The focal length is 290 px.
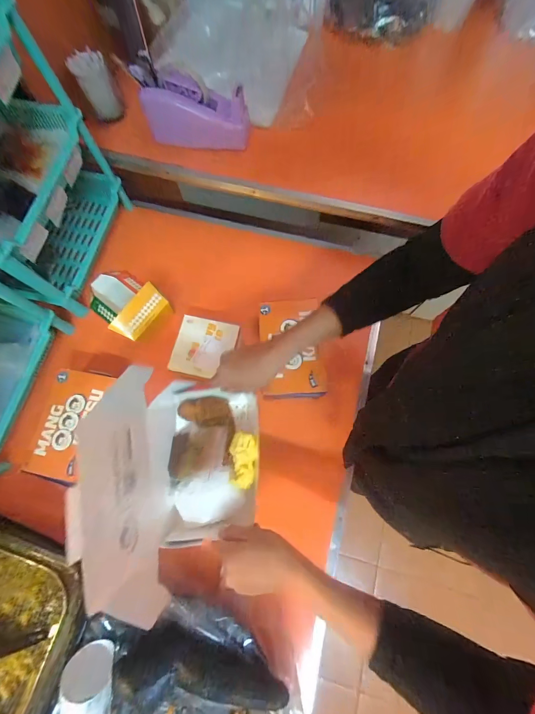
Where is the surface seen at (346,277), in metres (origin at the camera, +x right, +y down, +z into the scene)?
(0.175, -0.176, 0.655)

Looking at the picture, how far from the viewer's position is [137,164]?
593 millimetres

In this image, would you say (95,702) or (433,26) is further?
(433,26)

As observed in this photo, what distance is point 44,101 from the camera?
47.7 cm

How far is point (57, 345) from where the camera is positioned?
0.585 metres

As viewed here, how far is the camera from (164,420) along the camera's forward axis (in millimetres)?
425

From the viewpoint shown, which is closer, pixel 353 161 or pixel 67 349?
pixel 67 349

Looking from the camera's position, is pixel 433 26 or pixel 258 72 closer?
pixel 433 26

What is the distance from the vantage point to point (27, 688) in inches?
16.66

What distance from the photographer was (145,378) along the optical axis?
0.362m

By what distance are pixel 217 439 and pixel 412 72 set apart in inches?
41.18

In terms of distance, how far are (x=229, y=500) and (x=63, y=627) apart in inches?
11.23

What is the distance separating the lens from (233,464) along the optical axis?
0.411 meters

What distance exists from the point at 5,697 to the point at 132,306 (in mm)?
600

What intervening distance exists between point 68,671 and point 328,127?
1.365 meters

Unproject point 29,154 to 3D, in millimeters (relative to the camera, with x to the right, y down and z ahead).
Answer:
(-424, -361, 526)

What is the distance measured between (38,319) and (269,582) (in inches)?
22.24

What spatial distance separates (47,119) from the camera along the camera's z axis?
50.0 cm

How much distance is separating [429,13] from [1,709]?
1.465 meters

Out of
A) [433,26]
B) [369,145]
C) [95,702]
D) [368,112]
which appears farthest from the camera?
[369,145]

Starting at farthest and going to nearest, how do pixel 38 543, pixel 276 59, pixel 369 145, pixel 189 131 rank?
1. pixel 369 145
2. pixel 276 59
3. pixel 189 131
4. pixel 38 543

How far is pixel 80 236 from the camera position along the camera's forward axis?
651 mm

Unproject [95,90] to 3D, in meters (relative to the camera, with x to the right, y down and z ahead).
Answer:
(-0.331, -0.513, 0.567)
